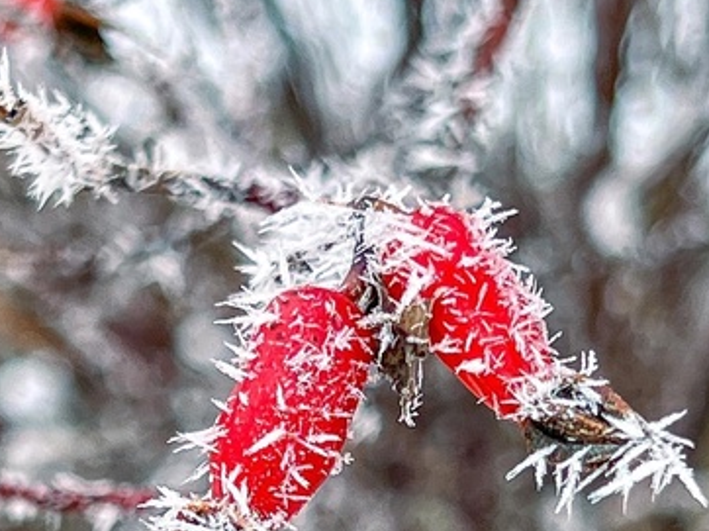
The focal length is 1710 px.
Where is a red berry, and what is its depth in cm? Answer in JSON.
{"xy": [292, 404], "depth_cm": 11.5}
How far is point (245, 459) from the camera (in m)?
0.115
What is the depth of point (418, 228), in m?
0.119
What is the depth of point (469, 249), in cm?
11.8
